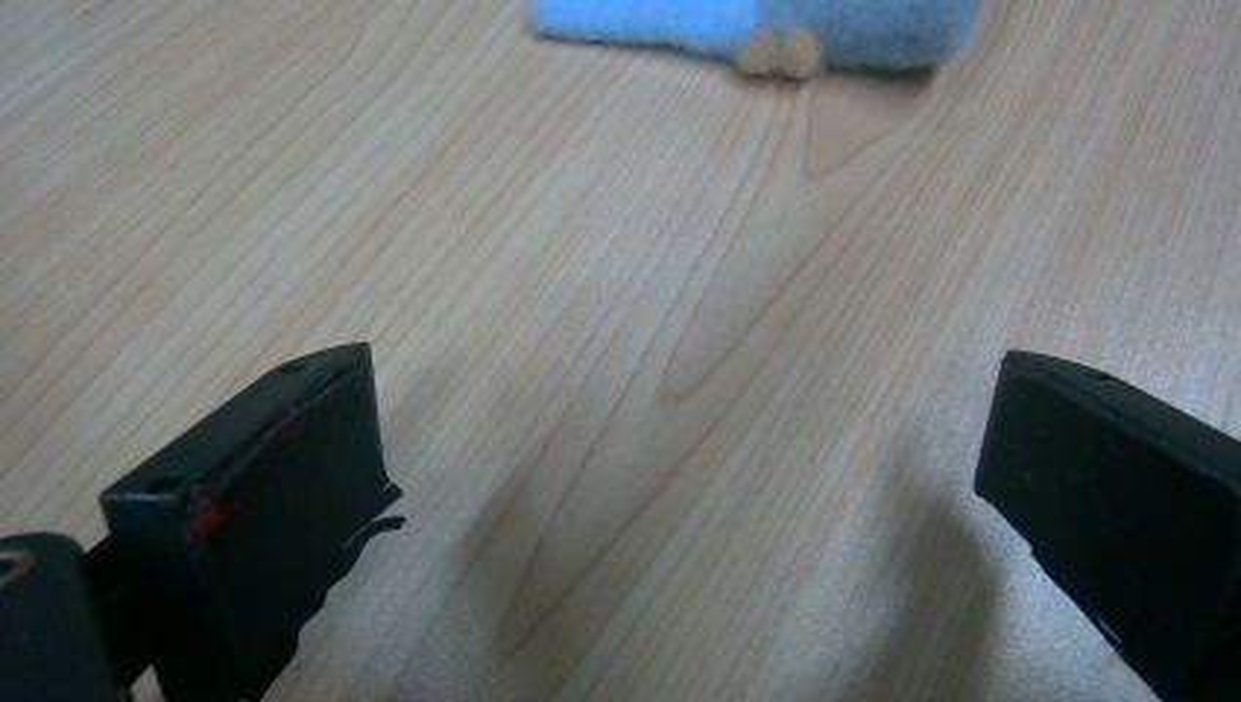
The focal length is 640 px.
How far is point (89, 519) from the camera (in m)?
0.117
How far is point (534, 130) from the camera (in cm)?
14.9
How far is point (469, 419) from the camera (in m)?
0.117
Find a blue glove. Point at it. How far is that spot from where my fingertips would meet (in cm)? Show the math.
Where the fingertips would meet: at (678, 388), depth ≈ 11.2 cm
Blue glove: at (785, 36), depth ≈ 13.9 cm
Ahead = object depth − fingertip depth = 13.9 − 11.2 = 2.7 cm
Right of the fingertips ≈ 2.6 cm
Down from the fingertips ≈ -7.6 cm
Total distance = √(ahead² + right² + down²) = √(2.7² + 2.6² + (-7.6)²) = 8.5 cm
